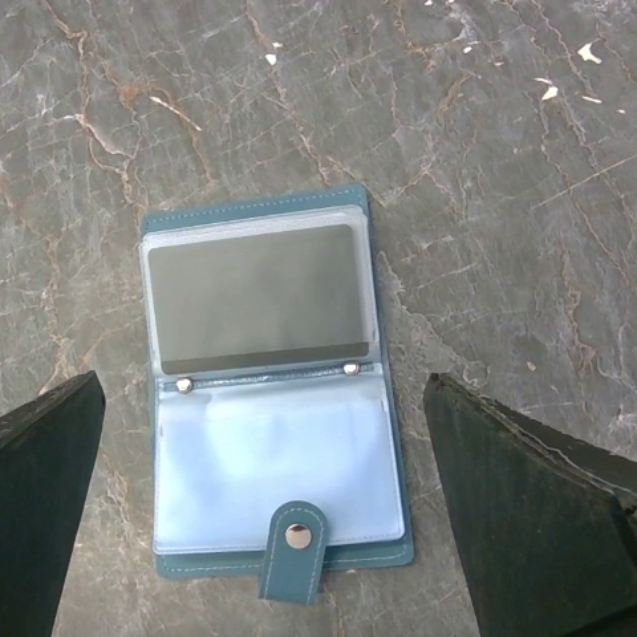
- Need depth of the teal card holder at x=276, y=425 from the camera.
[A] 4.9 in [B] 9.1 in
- [B] 9.1 in
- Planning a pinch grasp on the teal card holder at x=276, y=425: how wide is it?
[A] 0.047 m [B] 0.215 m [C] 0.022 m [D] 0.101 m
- [D] 0.101 m
